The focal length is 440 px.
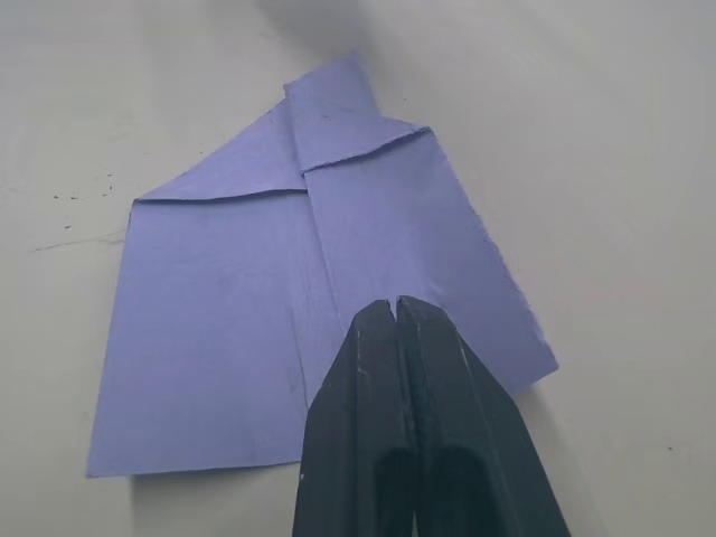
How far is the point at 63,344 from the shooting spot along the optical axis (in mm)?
100

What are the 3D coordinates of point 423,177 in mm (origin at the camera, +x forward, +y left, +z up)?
(129, -19, 26)

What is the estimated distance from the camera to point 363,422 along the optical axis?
0.060 metres

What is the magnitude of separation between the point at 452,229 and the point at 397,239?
15 mm

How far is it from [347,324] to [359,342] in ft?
0.096

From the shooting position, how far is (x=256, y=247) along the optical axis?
0.114m

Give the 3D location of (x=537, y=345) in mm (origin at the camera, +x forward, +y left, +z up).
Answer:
(95, -39, -17)

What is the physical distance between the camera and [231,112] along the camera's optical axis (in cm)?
14.9

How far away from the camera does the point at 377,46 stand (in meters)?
0.181

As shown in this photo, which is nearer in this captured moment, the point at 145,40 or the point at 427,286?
the point at 427,286

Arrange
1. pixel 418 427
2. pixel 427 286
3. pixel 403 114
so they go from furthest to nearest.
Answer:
pixel 403 114 → pixel 427 286 → pixel 418 427

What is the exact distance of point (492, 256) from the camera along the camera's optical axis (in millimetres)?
113

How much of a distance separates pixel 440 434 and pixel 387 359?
15 mm

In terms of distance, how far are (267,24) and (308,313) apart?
5.43 inches

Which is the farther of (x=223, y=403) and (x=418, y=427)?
(x=223, y=403)

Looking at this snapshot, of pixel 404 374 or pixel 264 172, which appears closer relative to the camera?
pixel 404 374

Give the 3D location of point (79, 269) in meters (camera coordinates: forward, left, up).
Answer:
(0.111, 0.072, -0.001)

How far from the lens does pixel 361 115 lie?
0.479ft

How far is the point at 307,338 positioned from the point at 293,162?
56mm

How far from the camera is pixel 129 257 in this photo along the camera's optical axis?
0.349 feet

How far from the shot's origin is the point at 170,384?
0.295 ft

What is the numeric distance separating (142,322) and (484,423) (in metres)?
0.076

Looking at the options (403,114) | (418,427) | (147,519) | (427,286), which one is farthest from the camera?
(403,114)
